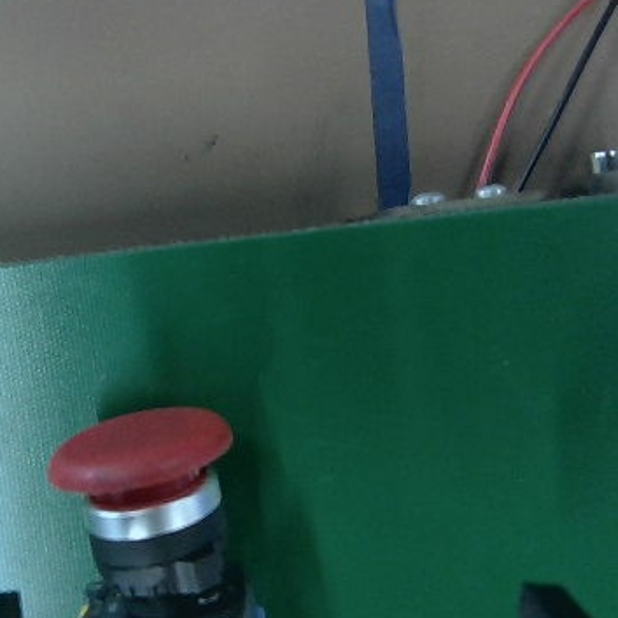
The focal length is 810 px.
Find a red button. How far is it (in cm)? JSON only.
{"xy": [144, 457], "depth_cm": 17.0}
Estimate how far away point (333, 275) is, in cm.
18.8
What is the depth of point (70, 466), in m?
0.175
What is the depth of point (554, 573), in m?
0.191
